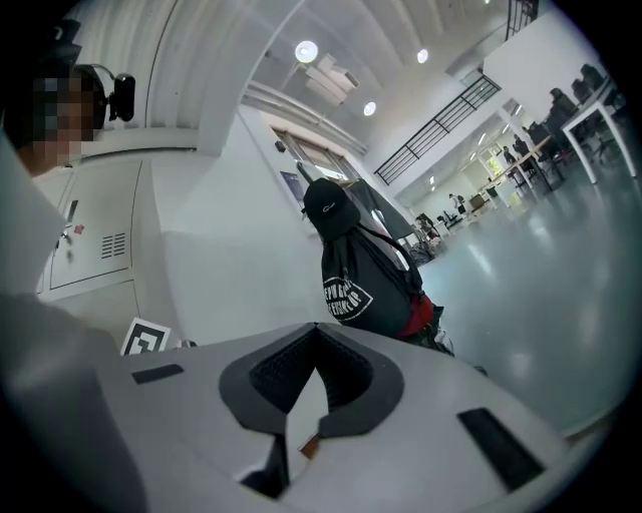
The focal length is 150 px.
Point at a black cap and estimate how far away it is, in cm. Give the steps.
Location: (331, 210)
Edge pixels: (310, 220), (347, 195)
Apparent size = sqrt((347 - 310)^2 + (220 - 195)^2) = 45 px
Actual size ≈ 16.4 cm
Distance = focal length * actual size / apparent size = 150 * 16.4 / 45 = 54.7 cm
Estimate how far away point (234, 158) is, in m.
1.27
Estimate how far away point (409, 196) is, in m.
5.39
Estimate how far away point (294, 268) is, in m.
1.07
